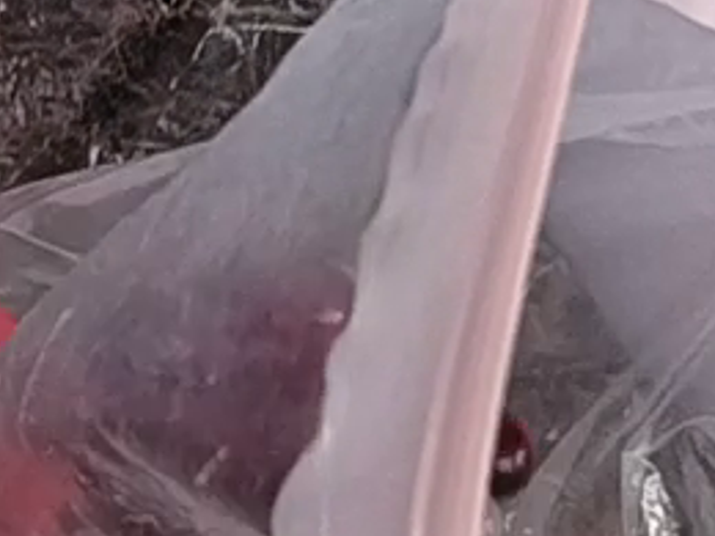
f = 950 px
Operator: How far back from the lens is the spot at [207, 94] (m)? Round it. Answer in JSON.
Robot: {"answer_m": 0.61}
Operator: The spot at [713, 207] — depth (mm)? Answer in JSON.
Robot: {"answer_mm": 152}
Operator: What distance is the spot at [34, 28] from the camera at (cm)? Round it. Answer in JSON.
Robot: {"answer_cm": 54}
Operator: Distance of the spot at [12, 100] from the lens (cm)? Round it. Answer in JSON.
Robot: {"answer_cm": 50}
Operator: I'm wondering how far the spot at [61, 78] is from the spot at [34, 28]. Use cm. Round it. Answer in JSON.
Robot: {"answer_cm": 4}
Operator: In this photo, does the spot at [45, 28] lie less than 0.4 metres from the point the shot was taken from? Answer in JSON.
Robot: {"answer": false}
